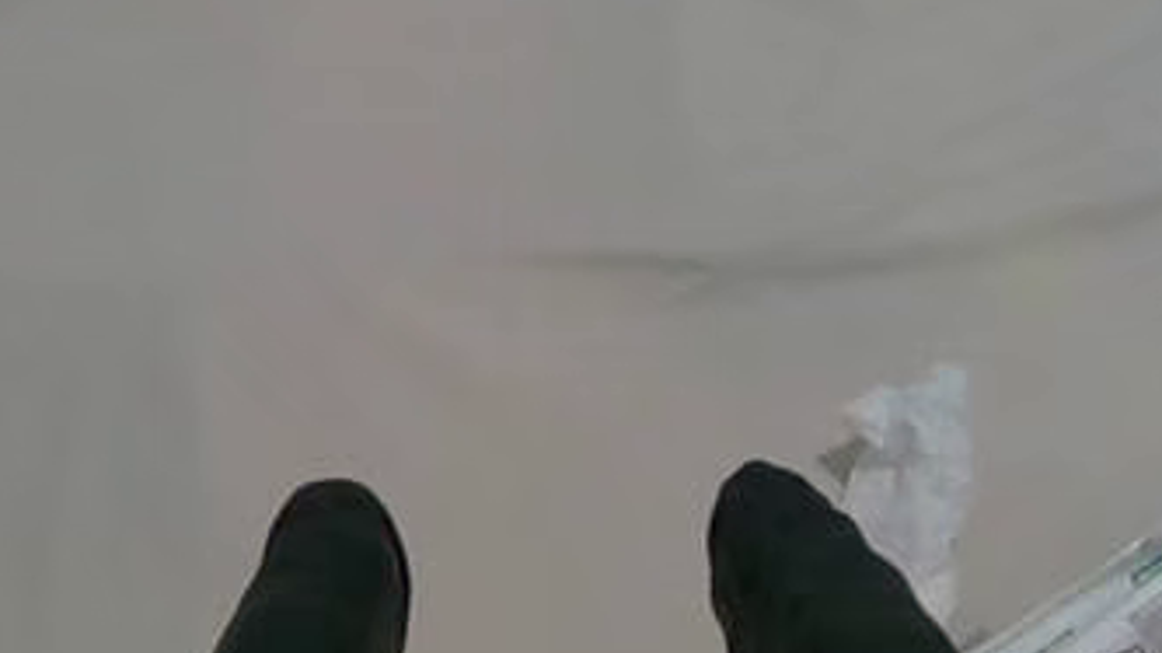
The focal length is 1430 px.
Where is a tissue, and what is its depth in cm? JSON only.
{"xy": [915, 469], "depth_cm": 46.5}
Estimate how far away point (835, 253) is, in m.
0.541
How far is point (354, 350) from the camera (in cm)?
57.6
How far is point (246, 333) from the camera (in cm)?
60.0
